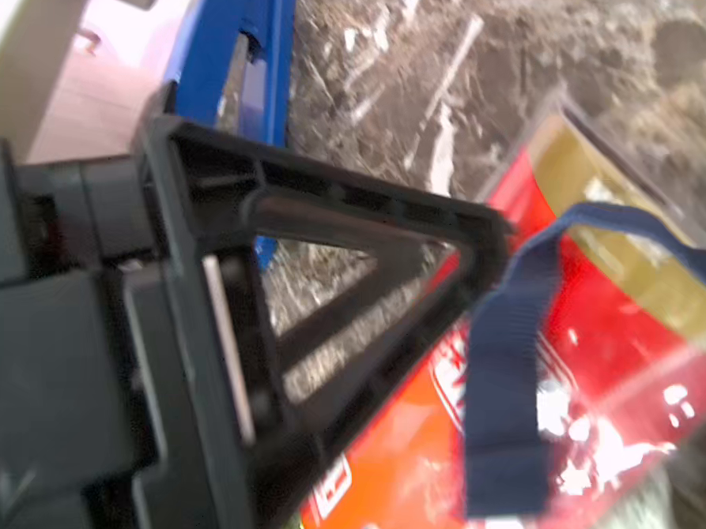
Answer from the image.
the woven navy strap at (506,373) depth value	139 millimetres
the point at (507,432) z distance from camera	139 millimetres
farther of the point at (280,50) and the point at (439,467)	the point at (280,50)
the point at (247,262) z distance from camera	100 millimetres
greater camera distance (the point at (603,459), the point at (307,495))	the point at (603,459)
Euclidean the point at (507,432)–the woven navy strap at (506,373)	14 millimetres
the point at (98,73) z distance from camera	268 millimetres
